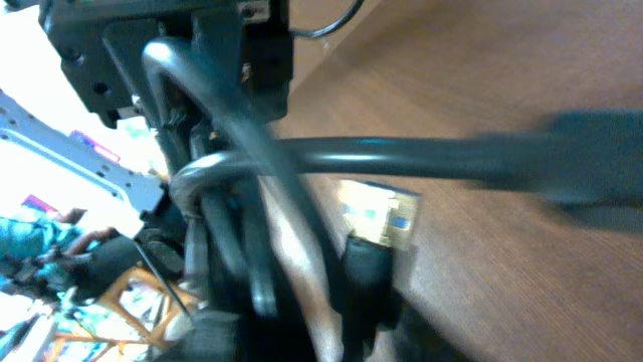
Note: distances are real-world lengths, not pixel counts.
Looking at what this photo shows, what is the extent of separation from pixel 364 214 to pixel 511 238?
0.22m

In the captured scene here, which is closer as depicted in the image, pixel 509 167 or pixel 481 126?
pixel 509 167

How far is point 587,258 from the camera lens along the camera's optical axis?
20.5 centimetres

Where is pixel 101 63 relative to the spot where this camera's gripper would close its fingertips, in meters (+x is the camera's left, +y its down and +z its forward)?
(0.087, -0.082, 0.036)

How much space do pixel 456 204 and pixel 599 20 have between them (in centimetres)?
22.9

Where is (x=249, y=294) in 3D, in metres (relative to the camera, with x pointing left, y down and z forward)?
(0.018, 0.029, 0.083)

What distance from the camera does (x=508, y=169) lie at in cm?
6.2

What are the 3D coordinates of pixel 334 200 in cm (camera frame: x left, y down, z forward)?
(-2.1, 2.9, 45.1)

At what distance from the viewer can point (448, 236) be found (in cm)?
28.7

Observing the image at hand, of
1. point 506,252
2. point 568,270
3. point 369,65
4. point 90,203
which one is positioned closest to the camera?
point 568,270

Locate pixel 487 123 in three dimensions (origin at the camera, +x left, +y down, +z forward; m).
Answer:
(-0.175, -0.058, 0.336)

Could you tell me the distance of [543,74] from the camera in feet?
1.06

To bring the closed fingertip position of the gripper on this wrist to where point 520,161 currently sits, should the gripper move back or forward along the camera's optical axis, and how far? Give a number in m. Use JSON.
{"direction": "back", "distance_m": 0.034}

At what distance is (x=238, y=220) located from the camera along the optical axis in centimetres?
9.1

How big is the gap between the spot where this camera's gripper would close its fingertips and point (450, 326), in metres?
0.19

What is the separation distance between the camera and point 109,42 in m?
0.12

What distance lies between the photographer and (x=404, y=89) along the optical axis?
1.642 ft

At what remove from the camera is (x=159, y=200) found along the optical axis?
0.40 metres

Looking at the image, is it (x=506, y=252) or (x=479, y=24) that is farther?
(x=479, y=24)

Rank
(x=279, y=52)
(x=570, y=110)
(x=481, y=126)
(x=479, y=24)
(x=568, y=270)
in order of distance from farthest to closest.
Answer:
(x=479, y=24), (x=481, y=126), (x=570, y=110), (x=568, y=270), (x=279, y=52)

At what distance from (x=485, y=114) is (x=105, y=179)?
16.85 inches

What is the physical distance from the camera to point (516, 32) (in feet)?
1.29

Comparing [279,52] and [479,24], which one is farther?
[479,24]

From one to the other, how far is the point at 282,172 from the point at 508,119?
0.32m

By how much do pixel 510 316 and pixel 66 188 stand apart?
0.45 meters

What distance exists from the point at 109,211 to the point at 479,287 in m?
0.40

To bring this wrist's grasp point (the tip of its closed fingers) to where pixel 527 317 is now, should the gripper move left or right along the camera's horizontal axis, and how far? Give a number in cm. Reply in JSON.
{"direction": "right", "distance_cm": 13.5}
